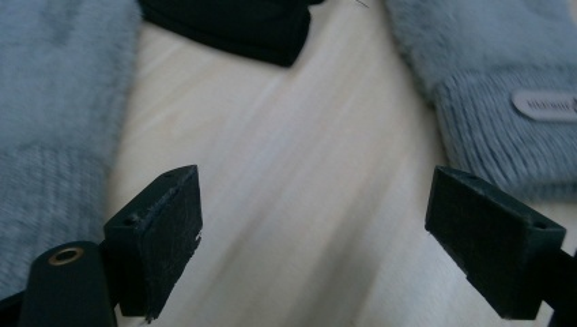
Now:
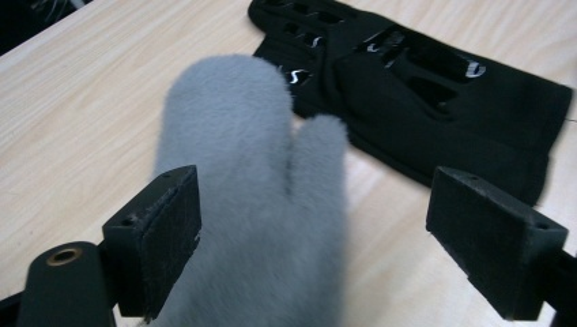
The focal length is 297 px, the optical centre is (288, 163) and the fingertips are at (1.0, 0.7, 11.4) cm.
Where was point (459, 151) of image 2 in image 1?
[239, 9]
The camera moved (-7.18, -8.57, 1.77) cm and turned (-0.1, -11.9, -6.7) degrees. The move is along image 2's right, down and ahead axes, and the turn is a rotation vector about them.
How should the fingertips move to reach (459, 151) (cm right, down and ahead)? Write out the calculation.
Same point in image 1: (239, 9)
Lens distortion: small
With the camera's turn undone = (239, 9) rotated by (0.1, 11.9, 6.7) degrees = (319, 8)
Disparity in y = 8 − 151 = -143 px
Pixels from centre = 8 − 163 = -155 px
Depth = (focal length × move down − pixels from centre × move ahead) ÷ disparity = (297 × (-8.57) − (-155) × 1.77) ÷ (-143) = (-2545.29 − (-274.35)) ÷ (-143) = -2270.94 ÷ (-143) = 15.9 cm
Right of the camera = (x − centre x) × depth ÷ focal length = (459 − 288) × 15.9 ÷ 297 = 9.2 cm
Down from the camera = (y − centre y) × depth ÷ focal length = (151 − 163) × 15.9 ÷ 297 = -0.6 cm
From the fingertips = (right, down, depth) − fingertips = (9.2, -0.6, 15.9) − (1.0, 0.7, 11.4) = (8.2, -1.3, 4.5) cm
Between the fingers? no
